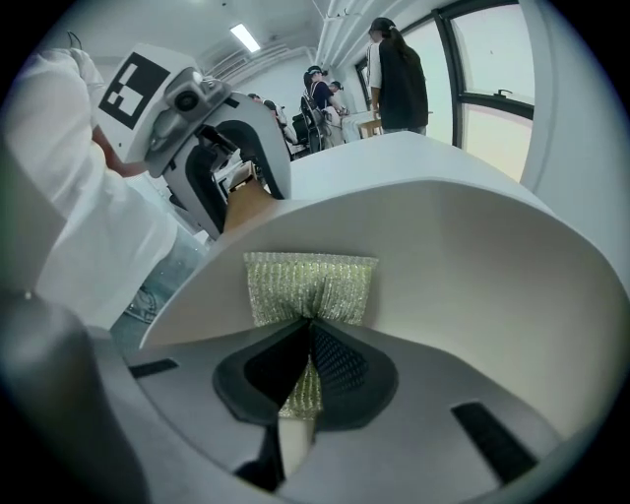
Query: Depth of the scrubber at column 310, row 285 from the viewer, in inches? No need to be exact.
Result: That's 5 inches.
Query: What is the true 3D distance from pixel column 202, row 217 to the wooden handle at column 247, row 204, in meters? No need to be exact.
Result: It's about 0.04 meters.
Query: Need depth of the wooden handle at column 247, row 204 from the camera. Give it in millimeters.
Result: The camera is 125 millimeters from the wooden handle at column 247, row 204.
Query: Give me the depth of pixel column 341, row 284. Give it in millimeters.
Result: 119 millimeters, roughly.
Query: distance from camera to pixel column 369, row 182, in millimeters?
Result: Roughly 288 millimeters.
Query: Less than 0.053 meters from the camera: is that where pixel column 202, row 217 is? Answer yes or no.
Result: no
